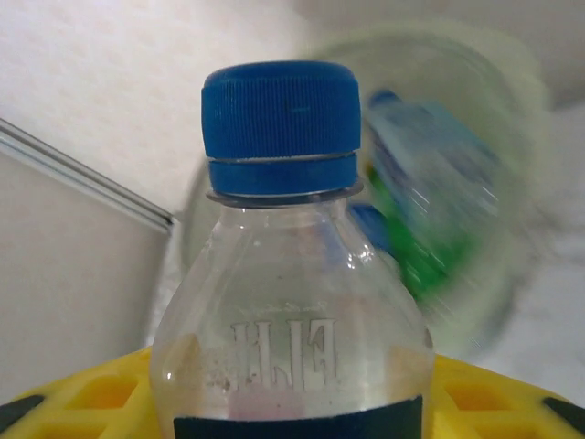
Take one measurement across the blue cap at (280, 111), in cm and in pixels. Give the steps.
Real size: about 2.5 cm
Edges: (279, 62), (283, 195)
Size in pixels = sqrt((283 - 279)^2 + (195 - 62)^2) = 133 px
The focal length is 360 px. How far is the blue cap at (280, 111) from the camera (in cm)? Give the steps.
Distance = focal length * real size / size in pixels = 360 * 2.5 / 133 = 6.8 cm
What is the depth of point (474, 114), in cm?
25.3
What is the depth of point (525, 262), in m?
0.410
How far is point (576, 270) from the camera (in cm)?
38.0
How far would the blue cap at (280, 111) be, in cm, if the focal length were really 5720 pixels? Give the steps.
Distance = focal length * real size / size in pixels = 5720 * 2.5 / 133 = 107.5 cm
